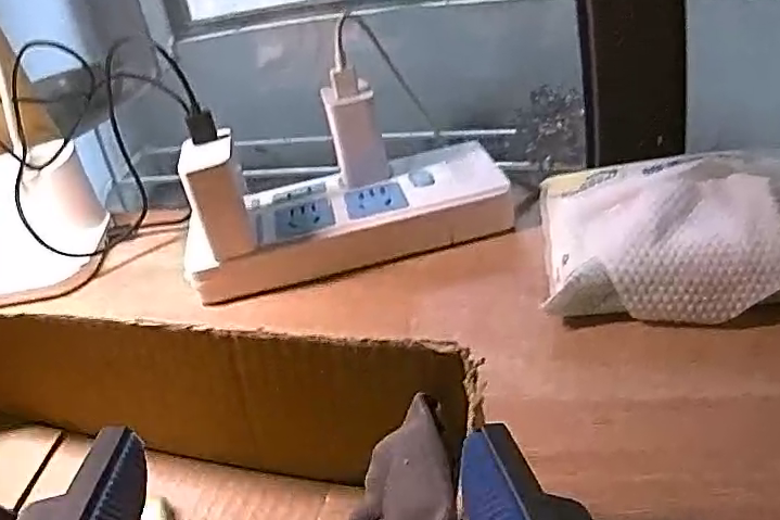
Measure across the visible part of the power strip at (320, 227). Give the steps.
Actual size ≈ 18.9 cm
Edges: (184, 261), (509, 182)
Apparent size = sqrt((509 - 184)^2 + (261 - 182)^2) = 334 px
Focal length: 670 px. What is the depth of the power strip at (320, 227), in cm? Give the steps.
Depth = focal length * actual size / apparent size = 670 * 18.9 / 334 = 37.9 cm
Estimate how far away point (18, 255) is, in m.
0.444
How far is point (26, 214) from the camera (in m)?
0.429
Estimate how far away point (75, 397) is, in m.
0.290
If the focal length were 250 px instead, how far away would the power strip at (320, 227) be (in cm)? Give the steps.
Depth = focal length * actual size / apparent size = 250 * 18.9 / 334 = 14.1 cm
